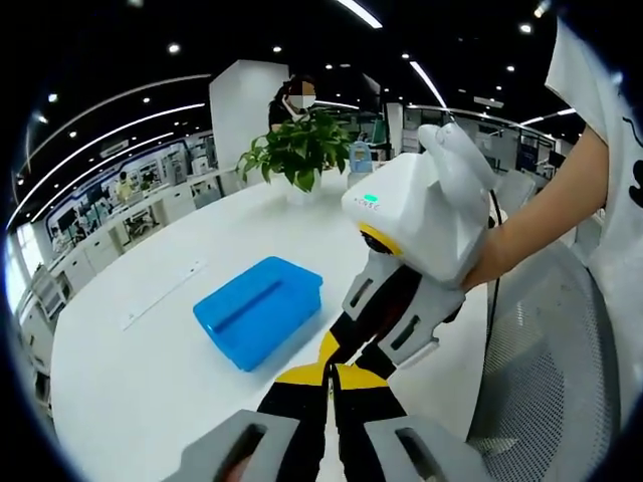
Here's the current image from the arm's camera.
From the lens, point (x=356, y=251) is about 0.448 metres away.
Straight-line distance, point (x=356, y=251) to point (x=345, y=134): 0.444 metres.
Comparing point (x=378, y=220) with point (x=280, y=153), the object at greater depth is point (x=280, y=153).
